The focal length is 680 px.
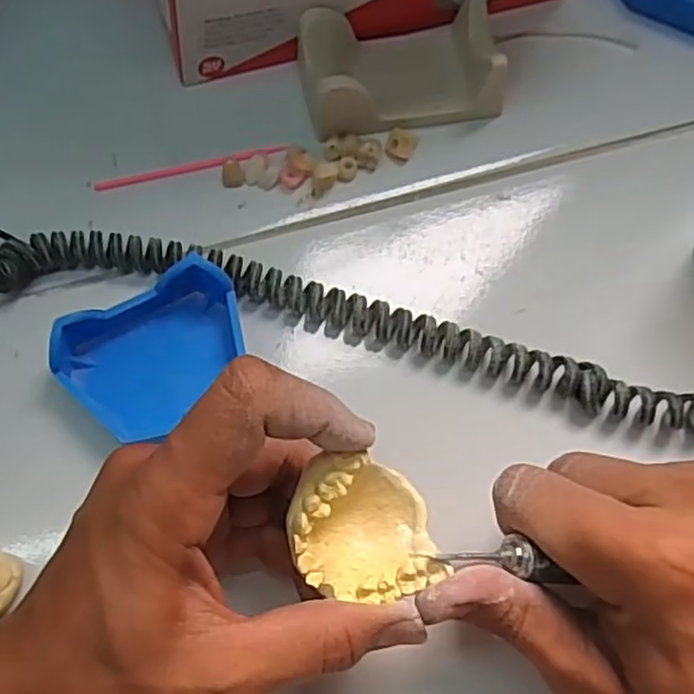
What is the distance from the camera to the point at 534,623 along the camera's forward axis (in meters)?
0.227

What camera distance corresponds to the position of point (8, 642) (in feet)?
0.629

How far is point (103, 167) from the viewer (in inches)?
15.37

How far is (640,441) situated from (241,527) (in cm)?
17.6

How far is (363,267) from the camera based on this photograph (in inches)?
12.53

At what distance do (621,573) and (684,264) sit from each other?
0.182m

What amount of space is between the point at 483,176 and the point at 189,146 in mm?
177

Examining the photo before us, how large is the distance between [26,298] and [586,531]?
24.5 centimetres

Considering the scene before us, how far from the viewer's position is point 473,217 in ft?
1.116

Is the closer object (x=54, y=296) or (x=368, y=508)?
(x=368, y=508)

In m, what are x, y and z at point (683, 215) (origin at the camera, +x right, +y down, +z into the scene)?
(0.148, -0.056, 0.357)

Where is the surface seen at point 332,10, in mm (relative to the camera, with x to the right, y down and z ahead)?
(-11, -147, 329)

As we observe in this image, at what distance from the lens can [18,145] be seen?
358mm

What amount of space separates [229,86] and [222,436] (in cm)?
29.0

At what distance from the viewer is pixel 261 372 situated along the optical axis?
0.191 m

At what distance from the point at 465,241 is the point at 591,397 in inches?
3.51

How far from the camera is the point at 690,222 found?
35.6 cm

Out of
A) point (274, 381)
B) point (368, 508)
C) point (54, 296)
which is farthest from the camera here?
point (54, 296)

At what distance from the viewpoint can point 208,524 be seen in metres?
0.194

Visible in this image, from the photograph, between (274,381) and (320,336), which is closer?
(274,381)

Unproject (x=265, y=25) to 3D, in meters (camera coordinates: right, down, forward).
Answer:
(-0.040, -0.142, 0.325)

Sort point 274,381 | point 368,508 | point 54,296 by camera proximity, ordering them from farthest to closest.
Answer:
point 54,296 > point 368,508 > point 274,381
